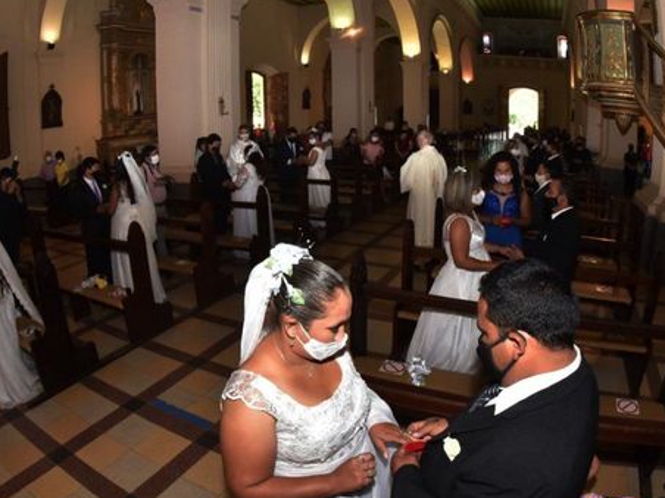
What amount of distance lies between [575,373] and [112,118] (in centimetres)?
1682

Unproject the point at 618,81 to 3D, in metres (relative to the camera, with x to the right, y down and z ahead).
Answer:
(3.37, -1.97, 6.89)

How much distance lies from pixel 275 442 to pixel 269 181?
1219 cm

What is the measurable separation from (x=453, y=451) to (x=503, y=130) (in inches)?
1191

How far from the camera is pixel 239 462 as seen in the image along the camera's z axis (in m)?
1.85

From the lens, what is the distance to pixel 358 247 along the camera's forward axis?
9477mm

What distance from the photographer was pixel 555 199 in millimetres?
4786

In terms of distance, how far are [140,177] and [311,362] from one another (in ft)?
17.2

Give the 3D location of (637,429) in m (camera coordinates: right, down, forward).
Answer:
(1.42, 0.84, 2.64)

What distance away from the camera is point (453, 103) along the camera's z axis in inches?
983

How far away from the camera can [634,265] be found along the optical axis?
6.77 metres

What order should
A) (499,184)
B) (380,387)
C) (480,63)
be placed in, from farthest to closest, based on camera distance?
(480,63)
(499,184)
(380,387)

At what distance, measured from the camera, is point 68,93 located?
15172mm

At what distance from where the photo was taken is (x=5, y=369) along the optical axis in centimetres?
481

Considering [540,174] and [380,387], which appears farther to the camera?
[540,174]

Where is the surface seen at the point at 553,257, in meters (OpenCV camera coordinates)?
(1.77, 0.08, 4.59)

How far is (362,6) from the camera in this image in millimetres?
14846

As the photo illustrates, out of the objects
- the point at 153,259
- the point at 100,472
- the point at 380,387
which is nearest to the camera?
the point at 380,387

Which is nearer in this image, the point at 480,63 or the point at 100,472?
the point at 100,472

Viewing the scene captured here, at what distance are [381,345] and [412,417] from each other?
5.36 feet

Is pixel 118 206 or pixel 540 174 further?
pixel 118 206

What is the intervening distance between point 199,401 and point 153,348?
4.36 feet

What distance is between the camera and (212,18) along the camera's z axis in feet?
32.6
